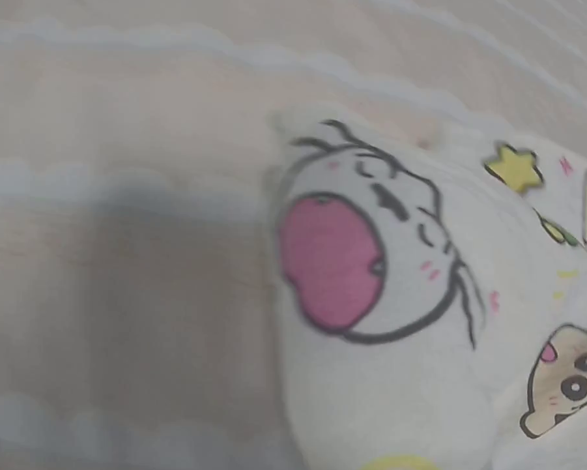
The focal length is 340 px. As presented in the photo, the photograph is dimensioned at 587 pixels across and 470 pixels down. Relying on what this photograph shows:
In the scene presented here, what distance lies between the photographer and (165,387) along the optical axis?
0.097m

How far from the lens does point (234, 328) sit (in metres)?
0.105

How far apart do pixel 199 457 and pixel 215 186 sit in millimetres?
86

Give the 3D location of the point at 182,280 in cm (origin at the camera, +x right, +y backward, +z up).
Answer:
(-3.6, -11.0, -1.3)

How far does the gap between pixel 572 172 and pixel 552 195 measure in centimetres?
2.0

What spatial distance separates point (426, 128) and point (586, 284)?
99 mm

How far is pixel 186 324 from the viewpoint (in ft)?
0.345

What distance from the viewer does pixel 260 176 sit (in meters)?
0.126

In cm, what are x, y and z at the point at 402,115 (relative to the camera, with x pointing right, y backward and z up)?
(4.6, -14.8, 5.6)

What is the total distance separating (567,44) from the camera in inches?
8.79

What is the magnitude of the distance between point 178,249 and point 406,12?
0.183 meters

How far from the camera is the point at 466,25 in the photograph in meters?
0.192

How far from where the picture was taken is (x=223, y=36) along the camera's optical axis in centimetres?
15.4

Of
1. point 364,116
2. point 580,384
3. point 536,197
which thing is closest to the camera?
point 580,384

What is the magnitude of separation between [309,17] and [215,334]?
156 millimetres

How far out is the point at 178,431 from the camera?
0.092m

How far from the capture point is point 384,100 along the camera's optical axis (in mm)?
150

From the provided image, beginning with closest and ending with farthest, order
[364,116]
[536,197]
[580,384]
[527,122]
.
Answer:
[580,384]
[536,197]
[364,116]
[527,122]

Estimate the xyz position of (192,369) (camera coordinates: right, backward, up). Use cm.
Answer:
(-3.2, -10.0, -3.8)

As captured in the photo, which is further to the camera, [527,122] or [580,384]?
[527,122]

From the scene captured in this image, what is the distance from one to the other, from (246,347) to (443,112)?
0.454ft

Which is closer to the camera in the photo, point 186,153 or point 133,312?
point 133,312

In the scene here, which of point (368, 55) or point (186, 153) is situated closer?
point (186, 153)
